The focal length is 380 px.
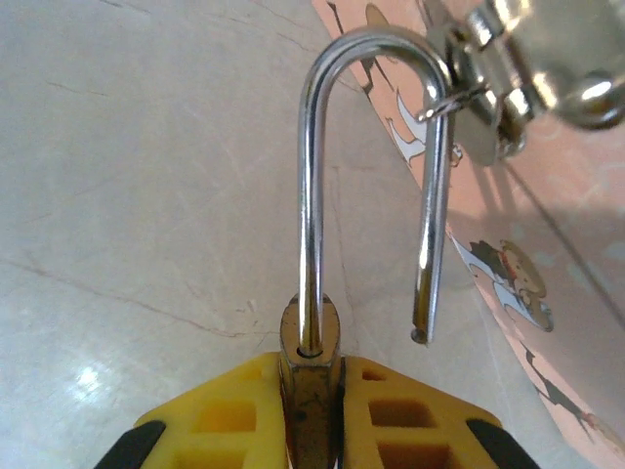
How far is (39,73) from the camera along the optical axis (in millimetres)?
108

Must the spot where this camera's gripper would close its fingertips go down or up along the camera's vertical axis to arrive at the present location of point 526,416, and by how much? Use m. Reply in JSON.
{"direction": "down", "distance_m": 0.023}

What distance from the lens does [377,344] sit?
0.388 feet

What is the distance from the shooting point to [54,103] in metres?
0.11

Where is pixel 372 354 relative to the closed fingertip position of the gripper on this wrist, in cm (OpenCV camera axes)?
(1.8, 0.1, 2.6)

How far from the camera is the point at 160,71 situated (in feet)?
0.36

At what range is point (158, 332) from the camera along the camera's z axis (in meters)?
0.12

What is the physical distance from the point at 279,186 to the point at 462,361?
7.9 cm

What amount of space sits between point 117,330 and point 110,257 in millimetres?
22

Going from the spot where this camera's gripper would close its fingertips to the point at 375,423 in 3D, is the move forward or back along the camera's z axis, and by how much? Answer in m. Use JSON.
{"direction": "back", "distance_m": 0.023}

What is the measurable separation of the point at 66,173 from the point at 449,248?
0.12 m

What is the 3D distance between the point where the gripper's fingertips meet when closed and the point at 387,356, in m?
0.04

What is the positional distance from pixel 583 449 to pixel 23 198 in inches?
7.15

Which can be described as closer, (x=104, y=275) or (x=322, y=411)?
(x=322, y=411)

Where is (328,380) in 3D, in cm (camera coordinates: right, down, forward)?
(0.4, 2.6, 6.9)

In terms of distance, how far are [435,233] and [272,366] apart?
0.05m

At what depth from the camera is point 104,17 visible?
0.355 feet

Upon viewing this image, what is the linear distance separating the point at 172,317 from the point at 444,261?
8.4 centimetres

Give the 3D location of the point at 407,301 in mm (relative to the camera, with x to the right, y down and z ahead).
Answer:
(31, 20, 118)

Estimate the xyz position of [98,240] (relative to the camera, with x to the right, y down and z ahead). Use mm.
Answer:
(-62, 1, 112)

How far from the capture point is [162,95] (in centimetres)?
11.0

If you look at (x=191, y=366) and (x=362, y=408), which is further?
(x=191, y=366)

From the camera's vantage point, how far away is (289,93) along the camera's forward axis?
0.11m

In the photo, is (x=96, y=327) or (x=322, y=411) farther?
(x=96, y=327)

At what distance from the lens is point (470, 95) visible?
0.06 metres
